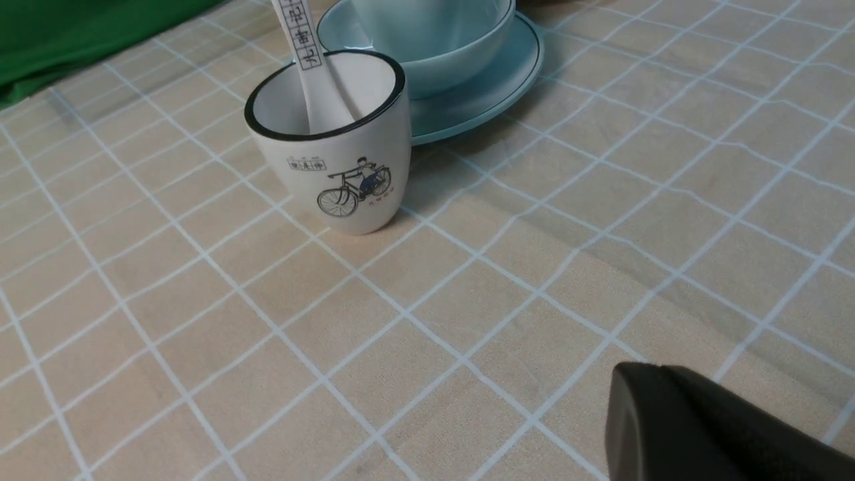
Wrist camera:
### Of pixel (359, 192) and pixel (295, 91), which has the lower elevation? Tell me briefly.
It's pixel (359, 192).

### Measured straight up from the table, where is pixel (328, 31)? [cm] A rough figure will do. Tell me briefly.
Its height is 4 cm.

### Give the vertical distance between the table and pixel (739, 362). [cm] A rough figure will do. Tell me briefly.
Its height is 0 cm.

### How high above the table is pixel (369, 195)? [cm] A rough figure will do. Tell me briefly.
Its height is 3 cm.

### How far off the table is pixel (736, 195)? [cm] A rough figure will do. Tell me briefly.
Its height is 0 cm.

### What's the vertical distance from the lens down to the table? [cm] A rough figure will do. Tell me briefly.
The camera is at 22 cm.

